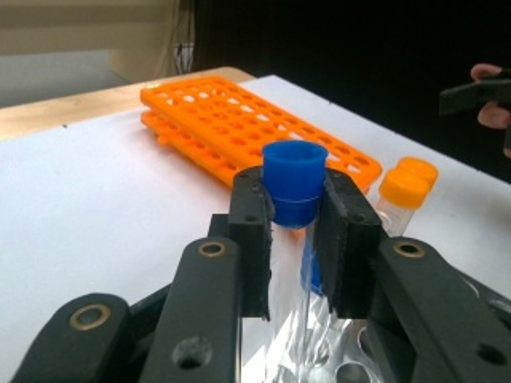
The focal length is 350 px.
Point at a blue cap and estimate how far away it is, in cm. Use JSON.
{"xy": [289, 195], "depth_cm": 9.7}
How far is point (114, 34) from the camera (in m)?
1.581
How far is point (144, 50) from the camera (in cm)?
184.4
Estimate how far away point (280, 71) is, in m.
1.364
